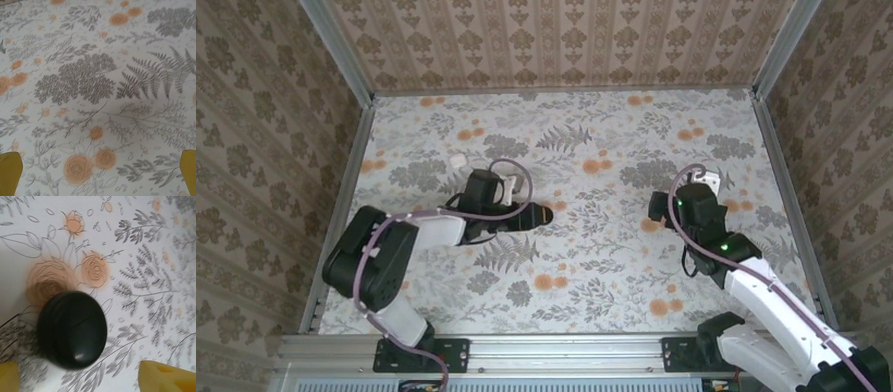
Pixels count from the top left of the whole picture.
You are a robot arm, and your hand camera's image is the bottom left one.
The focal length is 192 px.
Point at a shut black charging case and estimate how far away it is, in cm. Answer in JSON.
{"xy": [73, 329], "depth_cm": 10.5}
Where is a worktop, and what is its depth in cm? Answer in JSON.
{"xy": [172, 241], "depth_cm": 24.0}
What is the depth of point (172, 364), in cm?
20.8
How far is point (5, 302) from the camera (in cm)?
10.8
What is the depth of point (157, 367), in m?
0.081
